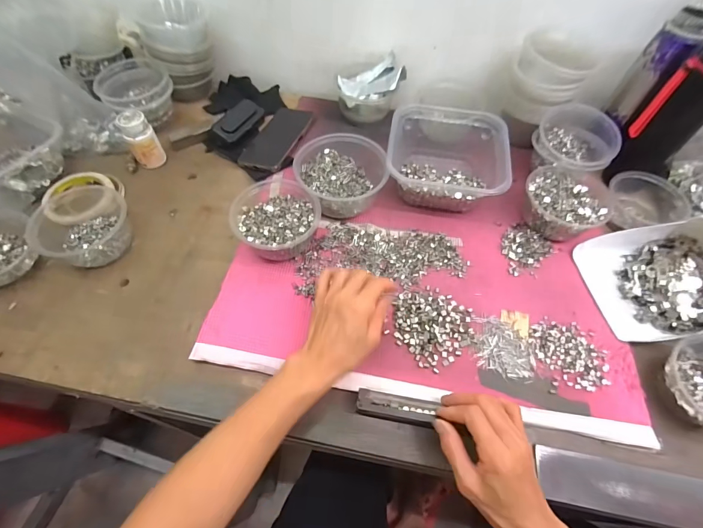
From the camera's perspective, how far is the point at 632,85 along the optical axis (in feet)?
1.811

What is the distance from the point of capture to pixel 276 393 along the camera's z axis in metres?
0.345

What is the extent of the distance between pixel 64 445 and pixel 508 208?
1.003 metres

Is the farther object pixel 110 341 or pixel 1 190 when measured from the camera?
pixel 1 190

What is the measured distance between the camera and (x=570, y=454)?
382mm

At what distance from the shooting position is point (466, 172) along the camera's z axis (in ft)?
1.933

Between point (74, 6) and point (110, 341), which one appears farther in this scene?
point (74, 6)

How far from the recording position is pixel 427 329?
1.451 ft

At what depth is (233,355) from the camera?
423 mm

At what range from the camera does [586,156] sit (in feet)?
1.907

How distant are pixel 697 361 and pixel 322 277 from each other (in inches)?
17.93

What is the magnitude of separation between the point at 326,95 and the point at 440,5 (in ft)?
0.818

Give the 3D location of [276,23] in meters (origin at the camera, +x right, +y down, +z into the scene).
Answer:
(-0.136, -0.435, 0.646)

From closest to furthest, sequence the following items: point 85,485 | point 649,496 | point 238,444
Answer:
point 238,444 < point 649,496 < point 85,485

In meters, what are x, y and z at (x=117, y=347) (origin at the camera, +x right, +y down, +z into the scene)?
(-0.281, 0.101, 0.430)

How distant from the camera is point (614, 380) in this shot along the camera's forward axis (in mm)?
418

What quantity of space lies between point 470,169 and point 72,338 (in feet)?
2.010

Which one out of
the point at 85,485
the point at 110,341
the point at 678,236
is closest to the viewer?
the point at 110,341

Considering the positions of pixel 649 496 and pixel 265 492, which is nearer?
pixel 649 496

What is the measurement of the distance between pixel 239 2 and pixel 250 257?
0.469 meters

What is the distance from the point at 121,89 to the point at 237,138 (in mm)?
233

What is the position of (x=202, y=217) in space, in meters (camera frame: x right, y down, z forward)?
(-0.229, -0.072, 0.549)

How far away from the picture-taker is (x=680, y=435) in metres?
0.403
